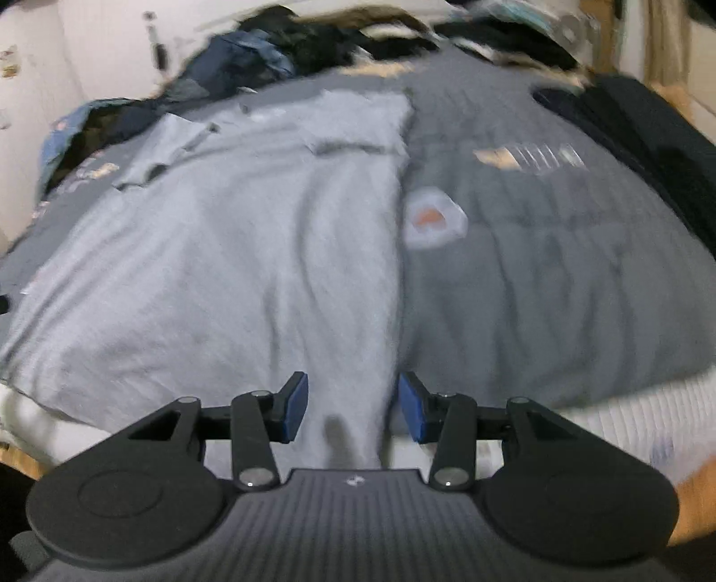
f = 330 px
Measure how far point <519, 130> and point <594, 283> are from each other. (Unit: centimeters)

about 28.5 centimeters

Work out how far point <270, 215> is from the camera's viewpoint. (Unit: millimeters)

about 288 millimeters

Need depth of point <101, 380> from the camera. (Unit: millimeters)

about 200 millimeters

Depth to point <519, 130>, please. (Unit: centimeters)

about 37.5 centimeters

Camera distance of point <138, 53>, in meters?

about 1.353 meters

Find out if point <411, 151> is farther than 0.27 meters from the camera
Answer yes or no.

yes

